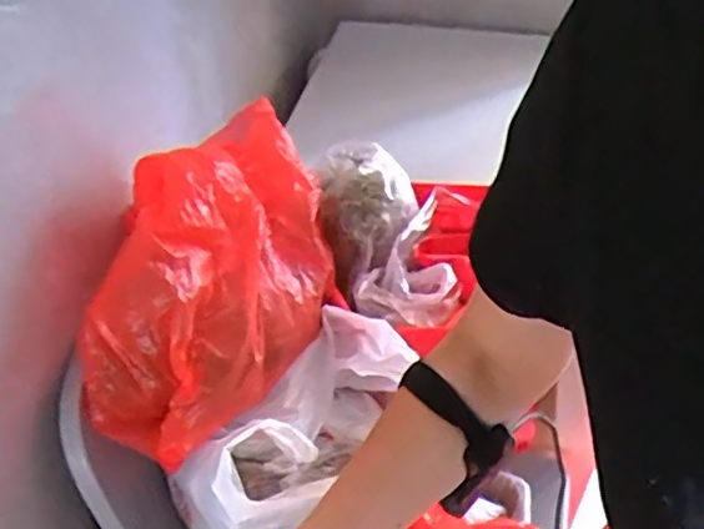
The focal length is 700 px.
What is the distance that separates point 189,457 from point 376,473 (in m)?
0.194

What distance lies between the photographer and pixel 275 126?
67.5cm

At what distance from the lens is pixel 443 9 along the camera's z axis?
1.200 m

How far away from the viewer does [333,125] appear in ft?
3.517

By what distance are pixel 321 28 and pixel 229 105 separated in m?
0.333

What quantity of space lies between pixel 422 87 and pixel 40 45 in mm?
857

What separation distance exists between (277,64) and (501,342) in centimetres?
75.6

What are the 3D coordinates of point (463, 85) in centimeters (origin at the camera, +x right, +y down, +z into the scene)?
(19.7, -31.6, 123.8)

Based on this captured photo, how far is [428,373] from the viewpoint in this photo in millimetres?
489

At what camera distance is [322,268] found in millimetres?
654

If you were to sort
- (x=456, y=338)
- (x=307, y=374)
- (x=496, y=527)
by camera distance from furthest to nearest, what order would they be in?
(x=496, y=527)
(x=307, y=374)
(x=456, y=338)

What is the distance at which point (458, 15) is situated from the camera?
121.2 cm

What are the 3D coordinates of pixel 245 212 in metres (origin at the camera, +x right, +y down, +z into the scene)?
(-0.094, -0.045, 0.614)

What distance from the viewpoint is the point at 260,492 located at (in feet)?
2.005

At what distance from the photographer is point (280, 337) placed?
2.006 ft

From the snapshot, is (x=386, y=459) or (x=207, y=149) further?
(x=207, y=149)

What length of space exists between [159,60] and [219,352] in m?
0.329

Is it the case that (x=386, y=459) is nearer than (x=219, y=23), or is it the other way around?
(x=386, y=459)

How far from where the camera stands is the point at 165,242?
1.775ft

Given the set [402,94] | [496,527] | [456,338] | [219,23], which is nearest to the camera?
[456,338]

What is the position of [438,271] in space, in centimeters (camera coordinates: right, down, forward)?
(8.4, 0.7, 67.7)

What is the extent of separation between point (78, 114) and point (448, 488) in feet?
1.418
